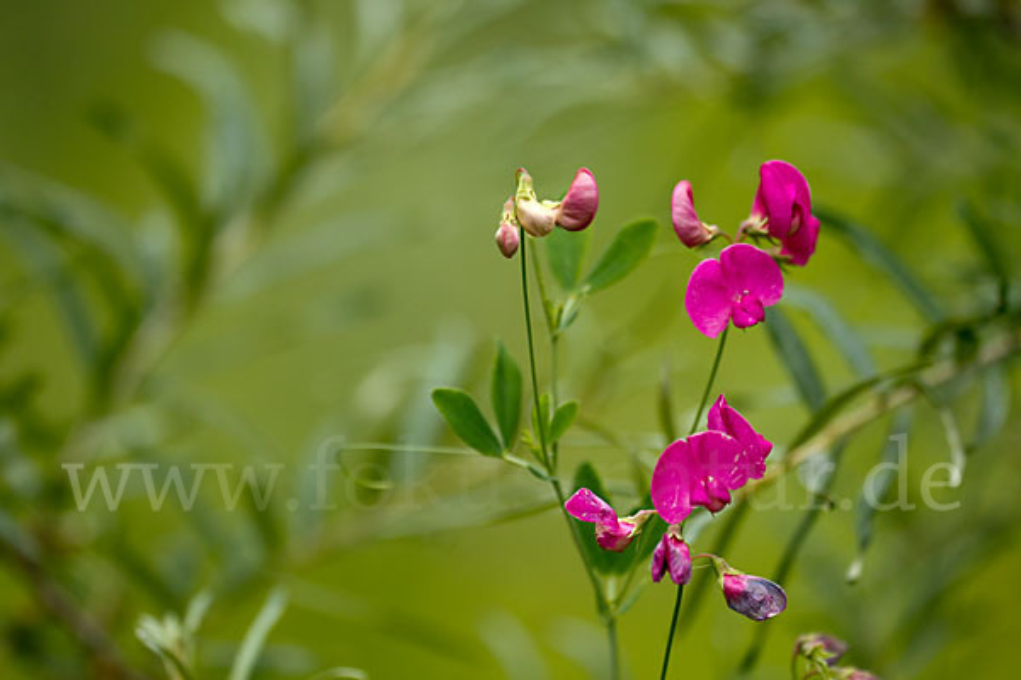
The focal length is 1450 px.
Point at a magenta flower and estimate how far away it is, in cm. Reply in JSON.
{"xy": [787, 209], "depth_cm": 23.6}
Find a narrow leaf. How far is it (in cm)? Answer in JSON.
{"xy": [884, 262], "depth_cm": 29.8}
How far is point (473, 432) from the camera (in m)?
0.234
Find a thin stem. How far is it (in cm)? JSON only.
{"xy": [691, 430], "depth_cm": 23.3}
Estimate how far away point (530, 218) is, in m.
0.219
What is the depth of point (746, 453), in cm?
22.1
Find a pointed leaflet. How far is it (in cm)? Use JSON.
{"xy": [506, 395], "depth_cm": 24.5}
